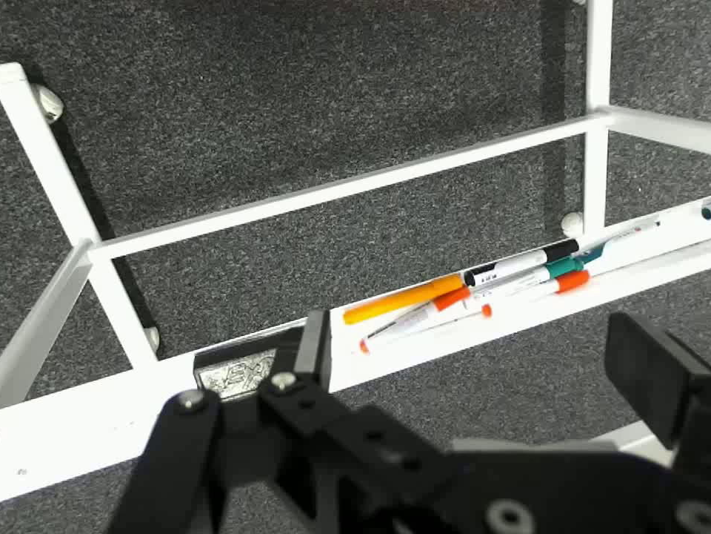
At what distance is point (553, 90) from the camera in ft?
4.311

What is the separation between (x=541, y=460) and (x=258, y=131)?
113.3cm

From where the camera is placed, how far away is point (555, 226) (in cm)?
151.3

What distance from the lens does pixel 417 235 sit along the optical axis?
4.490 ft

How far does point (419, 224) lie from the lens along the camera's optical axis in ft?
4.459

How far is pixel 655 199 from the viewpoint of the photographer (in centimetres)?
159.2

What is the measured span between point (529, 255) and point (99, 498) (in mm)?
1538

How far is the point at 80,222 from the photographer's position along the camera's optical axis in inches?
43.36

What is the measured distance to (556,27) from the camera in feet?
4.128

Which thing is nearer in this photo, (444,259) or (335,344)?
(335,344)

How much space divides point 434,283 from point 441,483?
0.514m

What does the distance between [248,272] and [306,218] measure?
189 mm

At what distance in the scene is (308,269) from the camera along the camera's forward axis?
131.0 centimetres

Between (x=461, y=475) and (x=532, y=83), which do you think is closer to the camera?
(x=461, y=475)

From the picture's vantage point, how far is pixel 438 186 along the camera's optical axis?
1339 millimetres

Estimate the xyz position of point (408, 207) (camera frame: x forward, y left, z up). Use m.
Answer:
(1.327, -0.132, 0.148)

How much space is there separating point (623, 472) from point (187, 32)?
45.22 inches

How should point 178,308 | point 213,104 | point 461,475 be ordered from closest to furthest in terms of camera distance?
point 461,475, point 213,104, point 178,308

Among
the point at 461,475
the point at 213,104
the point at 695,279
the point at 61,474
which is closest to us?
the point at 461,475

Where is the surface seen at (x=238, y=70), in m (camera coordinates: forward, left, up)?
(1.104, 0.238, 0.399)

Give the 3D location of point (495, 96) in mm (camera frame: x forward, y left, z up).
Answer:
(1270, -335, 406)

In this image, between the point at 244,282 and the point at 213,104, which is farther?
the point at 244,282

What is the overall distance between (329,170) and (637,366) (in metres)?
1.118
